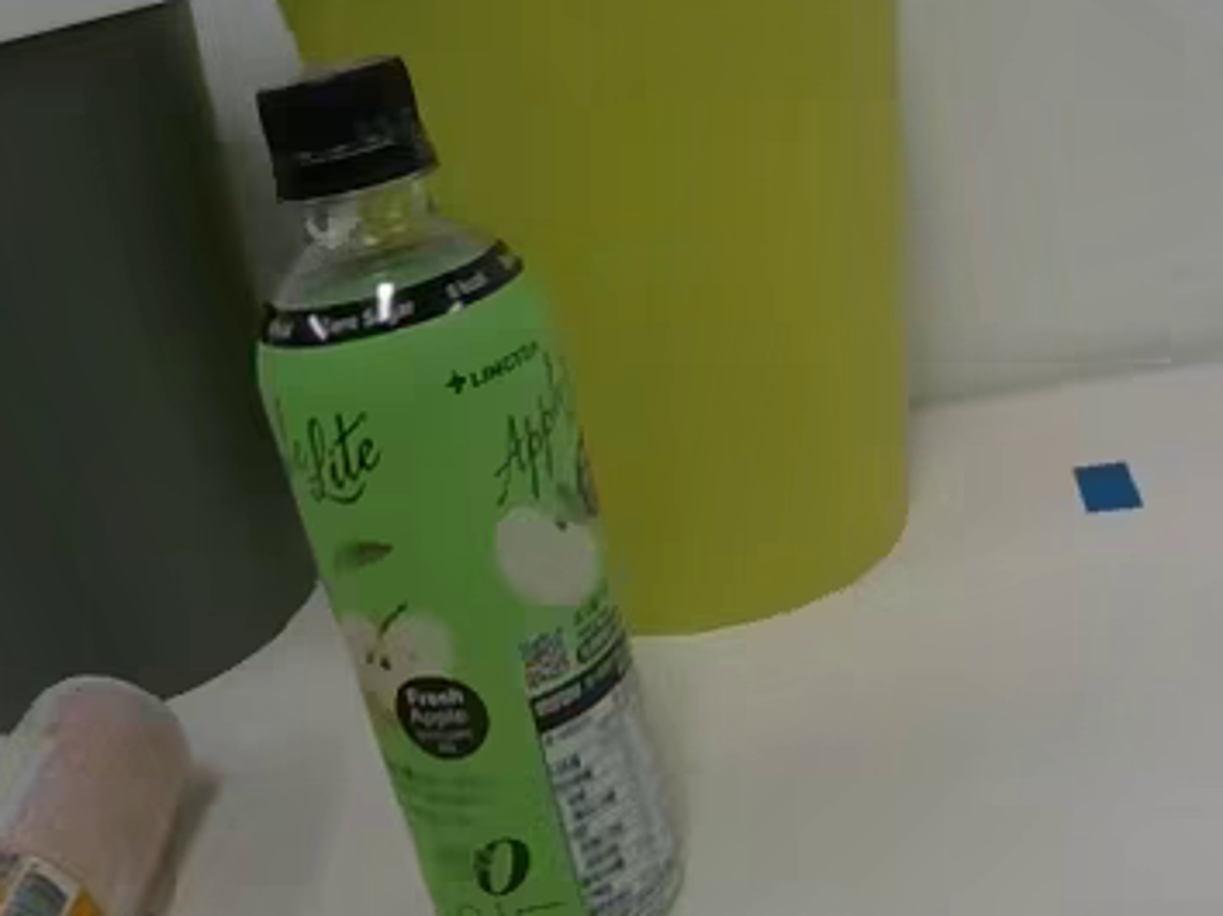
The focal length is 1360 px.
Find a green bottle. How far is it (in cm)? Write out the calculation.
Location: (457, 582)
Endpoints: (317, 562), (589, 483)
Apparent size = √((589 - 317)² + (562 - 483)²) = 283 px
Physical size ≈ 5.9 cm
Depth = focal length · physical size / apparent size = 1360 · 5.9 / 283 = 28.4 cm
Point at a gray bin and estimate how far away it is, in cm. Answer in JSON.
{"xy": [8, 361], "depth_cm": 42.4}
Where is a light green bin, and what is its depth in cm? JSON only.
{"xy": [640, 226], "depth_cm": 38.0}
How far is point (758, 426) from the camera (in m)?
0.420
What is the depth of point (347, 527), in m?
0.272
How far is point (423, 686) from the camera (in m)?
0.286
